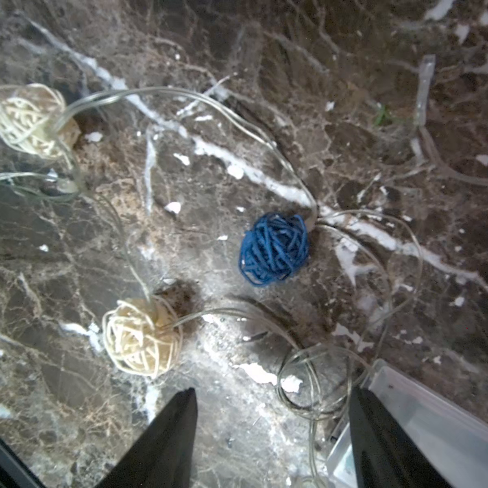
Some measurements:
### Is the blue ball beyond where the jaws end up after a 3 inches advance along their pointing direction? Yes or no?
no

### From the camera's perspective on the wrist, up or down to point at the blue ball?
up

